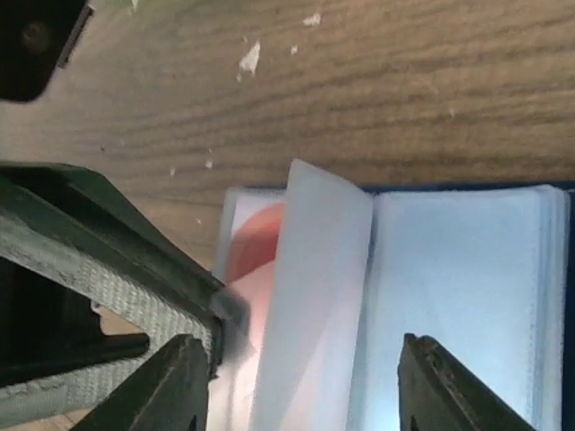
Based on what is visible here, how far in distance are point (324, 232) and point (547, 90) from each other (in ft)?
0.276

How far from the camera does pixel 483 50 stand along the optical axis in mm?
178

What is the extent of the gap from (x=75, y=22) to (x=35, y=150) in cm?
33.8

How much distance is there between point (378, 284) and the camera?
0.176 meters

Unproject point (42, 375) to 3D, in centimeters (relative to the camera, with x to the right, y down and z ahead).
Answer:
(-5.9, 3.9, 12.9)

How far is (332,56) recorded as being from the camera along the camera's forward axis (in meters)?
0.228

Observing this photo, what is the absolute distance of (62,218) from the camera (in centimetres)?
12.9

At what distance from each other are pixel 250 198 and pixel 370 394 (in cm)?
9.2

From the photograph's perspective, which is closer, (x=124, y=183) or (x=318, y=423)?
(x=318, y=423)

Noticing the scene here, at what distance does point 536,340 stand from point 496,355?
0.038 ft

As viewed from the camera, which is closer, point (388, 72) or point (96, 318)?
point (96, 318)

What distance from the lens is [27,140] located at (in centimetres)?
46.6

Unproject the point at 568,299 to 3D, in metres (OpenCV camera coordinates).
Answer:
(0.077, 0.023, 0.142)

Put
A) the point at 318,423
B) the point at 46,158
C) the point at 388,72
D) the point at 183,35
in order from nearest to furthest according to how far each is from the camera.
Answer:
the point at 318,423
the point at 388,72
the point at 183,35
the point at 46,158

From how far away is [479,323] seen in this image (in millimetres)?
148

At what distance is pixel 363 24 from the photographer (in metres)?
0.219

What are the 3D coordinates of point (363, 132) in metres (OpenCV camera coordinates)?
(0.031, -0.033, 0.208)

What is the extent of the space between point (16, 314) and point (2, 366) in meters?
0.015

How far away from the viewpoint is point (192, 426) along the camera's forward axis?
3.88 inches

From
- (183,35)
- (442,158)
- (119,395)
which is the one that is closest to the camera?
(119,395)

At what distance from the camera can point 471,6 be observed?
18.4 cm

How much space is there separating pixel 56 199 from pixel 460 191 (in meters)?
0.122

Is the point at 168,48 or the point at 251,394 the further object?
the point at 168,48
